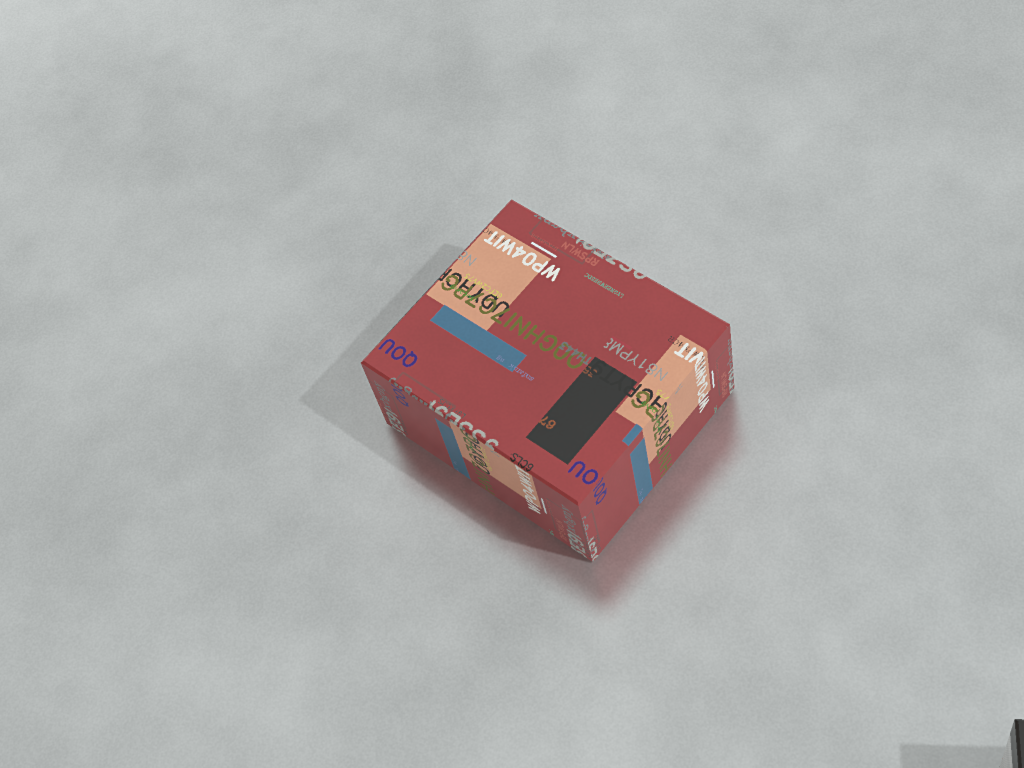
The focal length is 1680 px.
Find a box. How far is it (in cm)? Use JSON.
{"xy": [553, 376], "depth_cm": 47.6}
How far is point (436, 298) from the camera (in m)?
0.496
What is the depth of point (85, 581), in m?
0.509
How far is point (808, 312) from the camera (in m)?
0.519
